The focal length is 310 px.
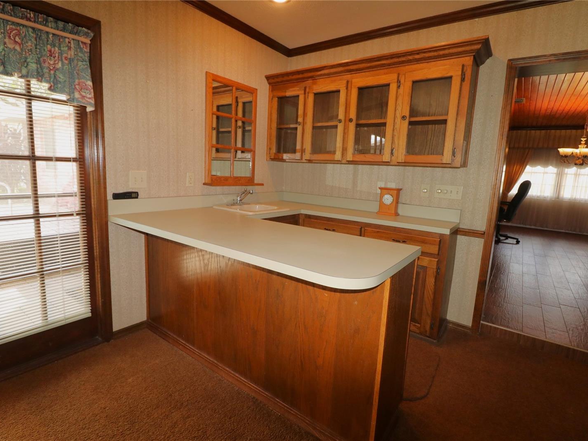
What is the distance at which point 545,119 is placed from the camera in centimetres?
604

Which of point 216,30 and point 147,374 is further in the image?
point 216,30

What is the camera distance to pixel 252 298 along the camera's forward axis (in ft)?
5.27

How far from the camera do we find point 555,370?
2008 mm

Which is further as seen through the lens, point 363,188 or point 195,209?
point 363,188

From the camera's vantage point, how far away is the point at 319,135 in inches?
111

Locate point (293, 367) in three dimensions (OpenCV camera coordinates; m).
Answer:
(0.00, 0.69, 1.49)

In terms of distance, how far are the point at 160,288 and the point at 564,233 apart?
8.86 meters

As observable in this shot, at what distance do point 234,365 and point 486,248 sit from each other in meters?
1.96

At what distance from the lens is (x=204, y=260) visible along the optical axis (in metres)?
1.83

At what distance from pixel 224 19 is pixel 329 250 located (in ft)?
7.25

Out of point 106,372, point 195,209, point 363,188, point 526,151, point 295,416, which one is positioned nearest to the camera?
point 295,416

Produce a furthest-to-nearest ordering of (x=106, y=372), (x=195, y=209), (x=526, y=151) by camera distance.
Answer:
1. (x=526, y=151)
2. (x=195, y=209)
3. (x=106, y=372)

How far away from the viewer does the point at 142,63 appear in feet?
6.80

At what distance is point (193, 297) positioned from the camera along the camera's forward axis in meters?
1.95

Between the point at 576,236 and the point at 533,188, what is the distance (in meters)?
1.41

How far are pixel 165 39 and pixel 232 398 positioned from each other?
7.58 feet

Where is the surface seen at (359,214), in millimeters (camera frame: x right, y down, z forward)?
(543, -49, 2582)

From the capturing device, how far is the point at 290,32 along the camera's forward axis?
281 cm

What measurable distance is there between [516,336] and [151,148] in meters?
3.00

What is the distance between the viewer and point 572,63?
6.68ft

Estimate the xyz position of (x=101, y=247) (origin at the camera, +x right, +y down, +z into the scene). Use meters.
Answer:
(-1.23, 0.17, 2.02)

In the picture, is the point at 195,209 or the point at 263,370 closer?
the point at 263,370
